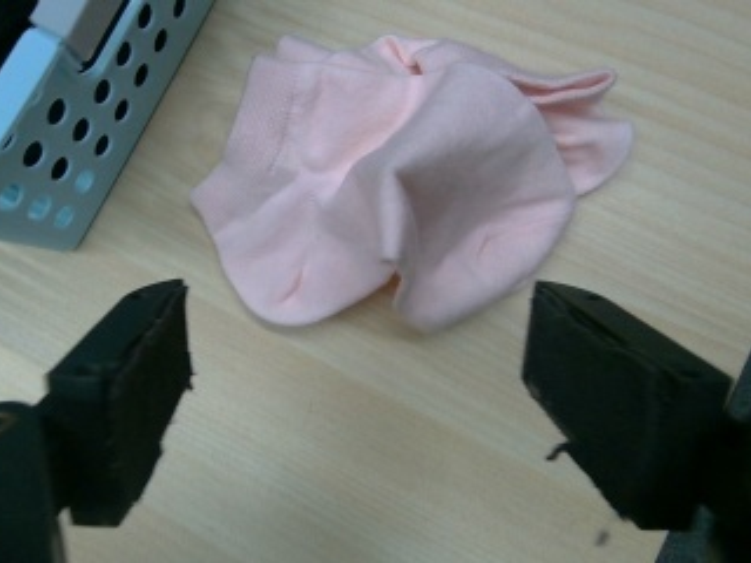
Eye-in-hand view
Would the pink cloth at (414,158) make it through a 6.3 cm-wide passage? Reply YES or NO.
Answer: NO
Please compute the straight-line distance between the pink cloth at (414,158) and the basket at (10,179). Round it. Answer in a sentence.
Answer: The estimated distance from the basket at (10,179) to the pink cloth at (414,158) is 12 cm.
